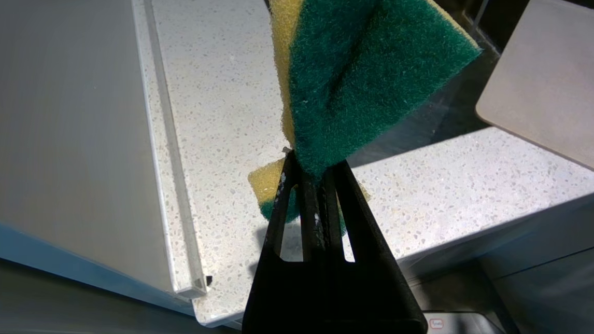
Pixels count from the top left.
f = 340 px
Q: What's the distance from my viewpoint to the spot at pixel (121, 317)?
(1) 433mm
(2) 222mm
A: 2
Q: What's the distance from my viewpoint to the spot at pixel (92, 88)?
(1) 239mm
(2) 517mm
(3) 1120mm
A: 1
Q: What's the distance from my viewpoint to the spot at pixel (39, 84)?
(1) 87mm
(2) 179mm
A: 2
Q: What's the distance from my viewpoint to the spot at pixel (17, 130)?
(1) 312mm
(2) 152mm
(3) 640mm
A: 2
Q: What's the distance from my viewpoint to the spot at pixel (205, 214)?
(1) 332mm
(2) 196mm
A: 1
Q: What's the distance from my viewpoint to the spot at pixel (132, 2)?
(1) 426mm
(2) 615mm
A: 1
